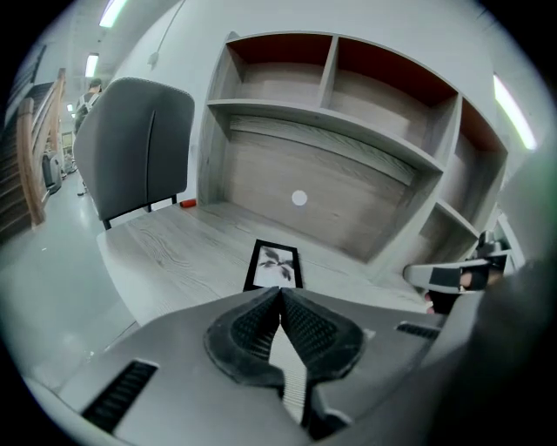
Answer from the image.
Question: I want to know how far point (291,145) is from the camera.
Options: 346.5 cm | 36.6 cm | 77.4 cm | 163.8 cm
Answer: 36.6 cm

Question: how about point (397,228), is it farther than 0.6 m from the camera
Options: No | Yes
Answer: No

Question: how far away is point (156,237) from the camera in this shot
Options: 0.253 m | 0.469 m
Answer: 0.253 m

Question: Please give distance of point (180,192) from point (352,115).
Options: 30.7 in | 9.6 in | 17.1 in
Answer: 30.7 in

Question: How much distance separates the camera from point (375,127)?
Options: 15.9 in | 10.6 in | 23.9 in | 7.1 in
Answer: 7.1 in

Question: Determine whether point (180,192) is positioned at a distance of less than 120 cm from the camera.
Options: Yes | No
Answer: Yes

